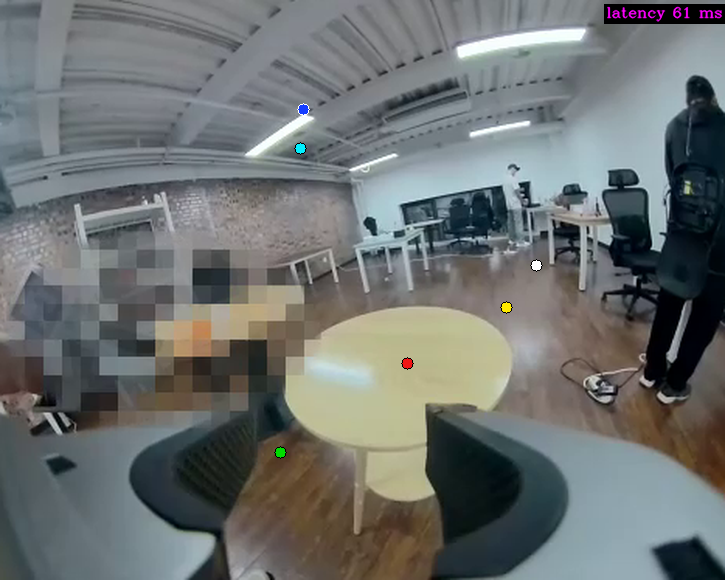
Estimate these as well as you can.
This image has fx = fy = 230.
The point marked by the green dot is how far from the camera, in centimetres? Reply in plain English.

The distance between the lens and the point marked by the green dot is 108 cm.

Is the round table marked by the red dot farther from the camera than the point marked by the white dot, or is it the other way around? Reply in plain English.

Of the round table marked by the red dot and the point marked by the white dot, the one with the larger depth is the point marked by the white dot.

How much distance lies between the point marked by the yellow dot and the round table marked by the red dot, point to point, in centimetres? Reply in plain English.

From the point marked by the yellow dot to the round table marked by the red dot it is 208 cm.

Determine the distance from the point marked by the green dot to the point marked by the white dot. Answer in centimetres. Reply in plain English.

The real-world distance between the point marked by the green dot and the point marked by the white dot is approximately 381 cm.

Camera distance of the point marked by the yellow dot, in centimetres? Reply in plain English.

The estimated depth of the point marked by the yellow dot from the camera is 216 cm.

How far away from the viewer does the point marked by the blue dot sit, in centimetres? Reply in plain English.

The photo places the point marked by the blue dot at a depth of 291 cm.

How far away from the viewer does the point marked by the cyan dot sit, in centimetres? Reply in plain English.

The scene depth at the point marked by the cyan dot is 431 cm.

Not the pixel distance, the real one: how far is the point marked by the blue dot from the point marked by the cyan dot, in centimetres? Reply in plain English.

The direct distance between the point marked by the blue dot and the point marked by the cyan dot works out to 148 cm.

